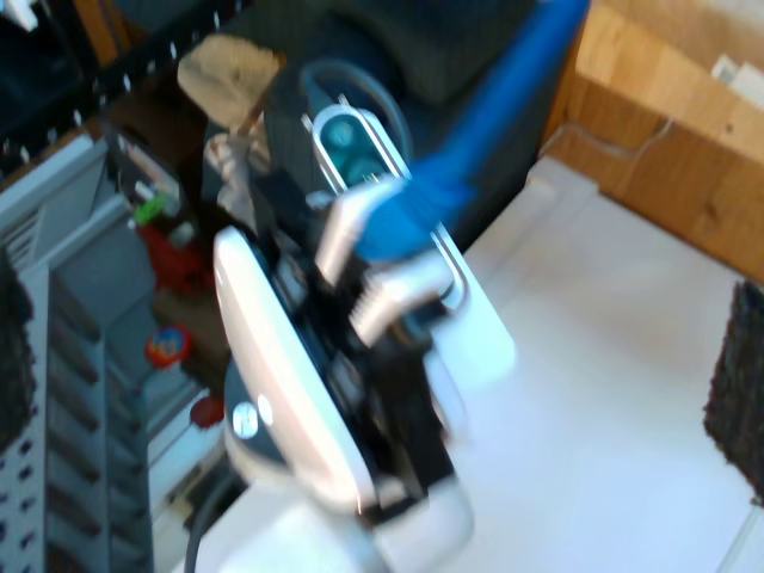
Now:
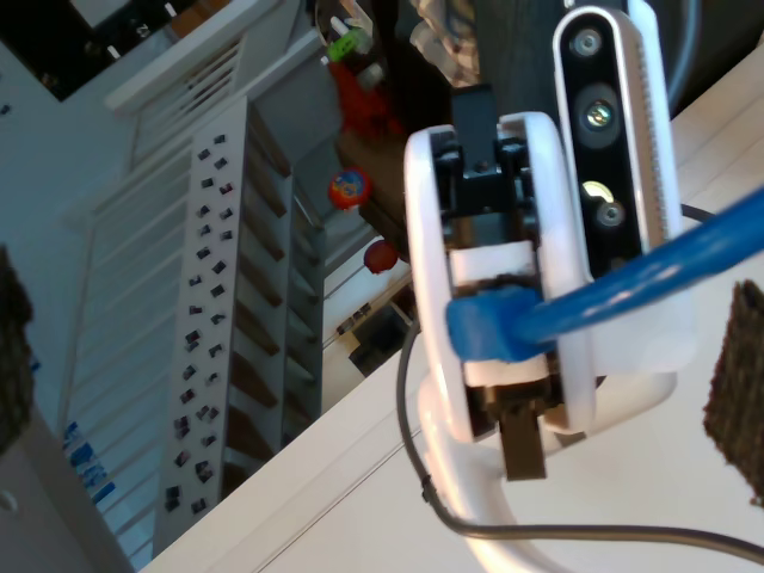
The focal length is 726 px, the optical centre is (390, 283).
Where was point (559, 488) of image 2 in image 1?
out of view
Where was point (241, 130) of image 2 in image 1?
[44, 301]
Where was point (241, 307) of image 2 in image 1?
[54, 488]
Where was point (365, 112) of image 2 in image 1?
[179, 269]
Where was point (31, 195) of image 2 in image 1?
out of view
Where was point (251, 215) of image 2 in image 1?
[59, 386]
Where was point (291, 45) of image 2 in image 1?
[95, 211]
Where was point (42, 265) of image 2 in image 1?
out of view
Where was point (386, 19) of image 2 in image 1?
[191, 183]
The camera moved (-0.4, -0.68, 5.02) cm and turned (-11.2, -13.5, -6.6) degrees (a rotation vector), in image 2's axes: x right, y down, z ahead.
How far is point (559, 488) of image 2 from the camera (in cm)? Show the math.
In image 1: out of view, so can't triangulate
Depth by eye ≈ 135.1 cm
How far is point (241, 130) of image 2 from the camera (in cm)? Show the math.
In image 1: (44, 301)
Lens distortion: small
Corrected for the turn = (44, 301) rotated by (11.2, 13.5, 6.6) degrees = (240, 133)
Shift in y = 133 - 130 = 3 px, too small to triangulate
Depth by eye ≈ 374.7 cm
